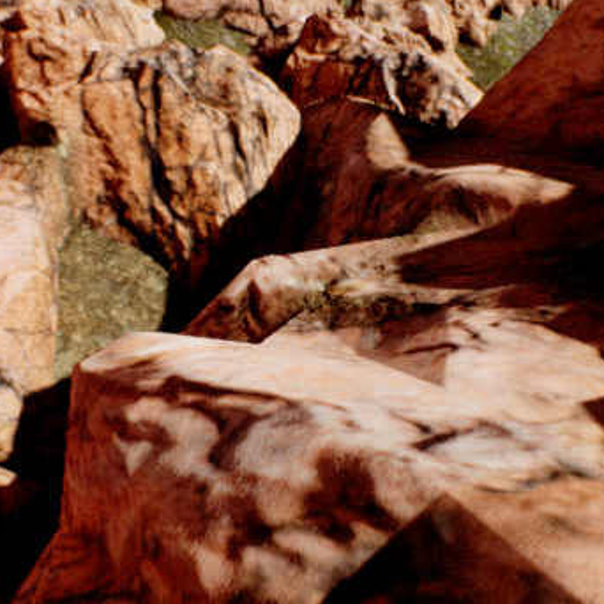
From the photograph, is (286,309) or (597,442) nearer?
(597,442)

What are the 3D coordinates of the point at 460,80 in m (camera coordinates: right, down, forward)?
(8.20, -11.45, 29.07)

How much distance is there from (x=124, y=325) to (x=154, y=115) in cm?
843

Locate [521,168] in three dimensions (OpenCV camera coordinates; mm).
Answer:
(6431, -3891, 16340)

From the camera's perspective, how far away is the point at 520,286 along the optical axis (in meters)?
10.8

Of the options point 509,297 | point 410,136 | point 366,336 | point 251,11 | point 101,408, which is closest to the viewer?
point 101,408

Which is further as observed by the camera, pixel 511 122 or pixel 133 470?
pixel 511 122

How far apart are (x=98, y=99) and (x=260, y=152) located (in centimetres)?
656

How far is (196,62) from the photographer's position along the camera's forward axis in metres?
23.7

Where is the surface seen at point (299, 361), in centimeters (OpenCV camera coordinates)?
(-3, 79, 757)

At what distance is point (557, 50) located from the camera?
2347cm

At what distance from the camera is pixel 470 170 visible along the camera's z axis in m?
16.0

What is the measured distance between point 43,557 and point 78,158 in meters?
16.0

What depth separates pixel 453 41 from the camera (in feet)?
145

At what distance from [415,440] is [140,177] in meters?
18.8

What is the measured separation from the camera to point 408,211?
15413mm

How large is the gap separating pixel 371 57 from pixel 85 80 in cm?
1425

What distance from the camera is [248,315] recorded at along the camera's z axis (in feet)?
42.3

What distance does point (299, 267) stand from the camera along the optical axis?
13476mm

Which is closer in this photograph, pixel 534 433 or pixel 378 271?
pixel 534 433

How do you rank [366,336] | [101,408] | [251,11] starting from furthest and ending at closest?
[251,11] > [366,336] > [101,408]

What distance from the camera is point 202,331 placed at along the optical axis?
516 inches

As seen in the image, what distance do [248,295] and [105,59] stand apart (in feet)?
48.0
